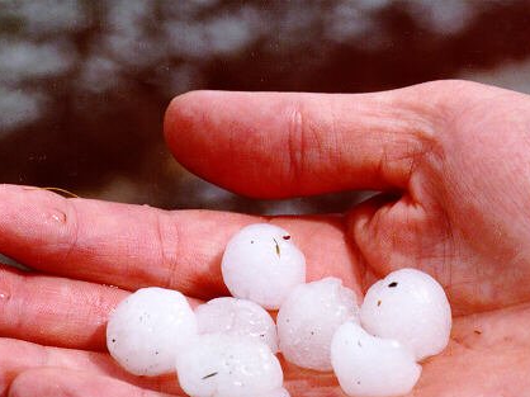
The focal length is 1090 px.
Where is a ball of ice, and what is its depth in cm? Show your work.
Pixel: (231, 373)
Edge pixels: (176, 360), (287, 392)
Apparent span = sqrt((287 - 176)^2 + (392 - 360)^2) = 116 px
True span: about 2.1 cm
Depth = focal length * true span / apparent span = 1090 * 2.1 / 116 = 19.7 cm
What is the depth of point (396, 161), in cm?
22.9
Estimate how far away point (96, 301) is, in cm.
22.1
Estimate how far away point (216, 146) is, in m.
0.23
